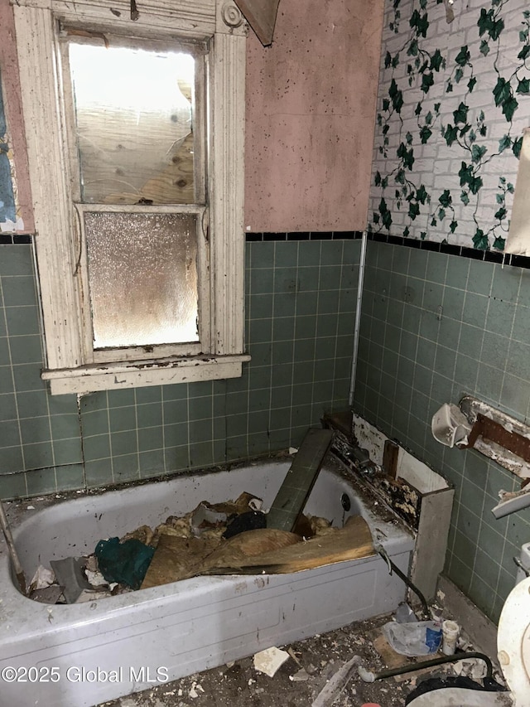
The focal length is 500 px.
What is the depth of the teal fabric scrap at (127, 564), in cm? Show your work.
Opposite edges: (93, 553), (154, 553)
Actual span ≈ 30.8 cm
Span in pixels = 154 - 93 = 61 px
Distance from the camera = focal length * actual span / span in pixels = 500 * 30.8 / 61 = 252.5 cm
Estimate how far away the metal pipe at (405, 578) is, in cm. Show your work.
Opposite edges: (376, 546), (430, 614)
Actual span ≈ 40.1 cm
Span in pixels = sqrt((430 - 376)^2 + (614 - 546)^2) = 87 px
Distance from the camera = focal length * actual span / span in pixels = 500 * 40.1 / 87 = 230.5 cm
